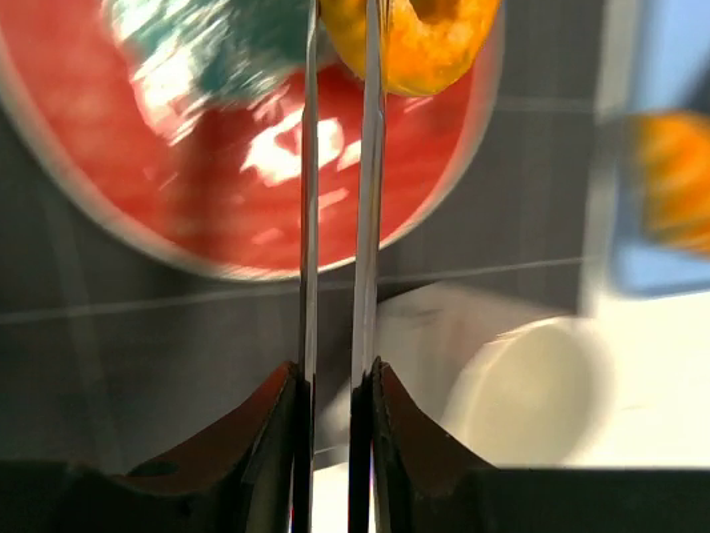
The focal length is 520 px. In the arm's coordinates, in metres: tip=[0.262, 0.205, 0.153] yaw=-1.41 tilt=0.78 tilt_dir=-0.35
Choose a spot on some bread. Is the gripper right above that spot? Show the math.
Bread: pixel (432, 35)
Spot straight below the gripper: (233, 295)
Error right in the picture ≈ 0.058 m
Error up in the picture ≈ 0.108 m
Picture right, in the arm's axes = (cos(yaw), sin(yaw)) = (cos(-1.41), sin(-1.41)) = (0.160, -0.987)
Picture up, in the arm's axes = (-sin(yaw), cos(yaw)) = (0.987, 0.160)
Move = error right × picture right + error up × picture up = 0.058 × (0.160, -0.987) + 0.108 × (0.987, 0.160) = (0.116, -0.040) m
Target = tip + move = (0.262, 0.205) + (0.116, -0.040) = (0.378, 0.165) m
Distance to move = √(0.116² + (-0.040)²) = 0.123 m
Lined up (within 0.02 m)? 0.123 ≥ 0.02, so no
